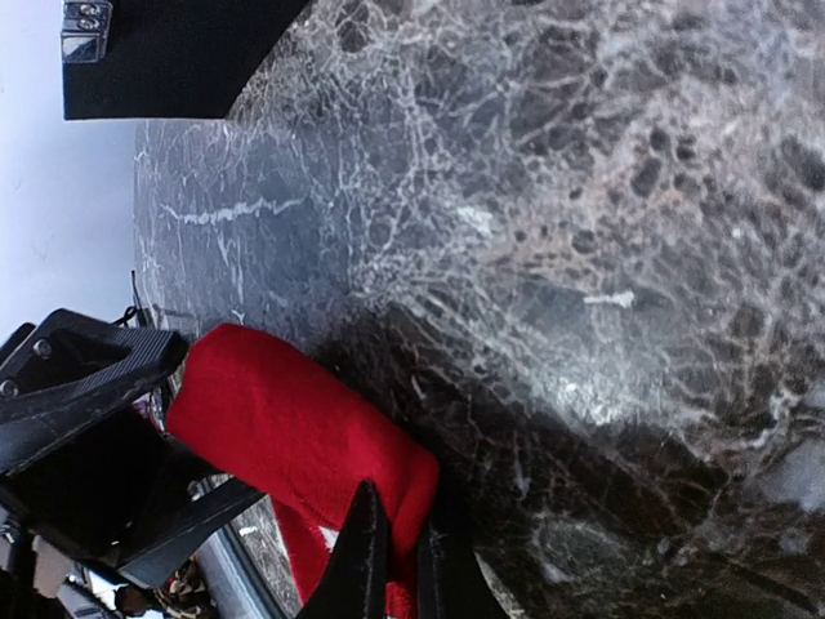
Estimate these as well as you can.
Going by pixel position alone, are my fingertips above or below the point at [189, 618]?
Above.

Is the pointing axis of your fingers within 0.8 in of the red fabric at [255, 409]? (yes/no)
No.

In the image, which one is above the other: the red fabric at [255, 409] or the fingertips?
The red fabric at [255, 409].

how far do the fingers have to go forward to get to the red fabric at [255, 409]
0.6 in.

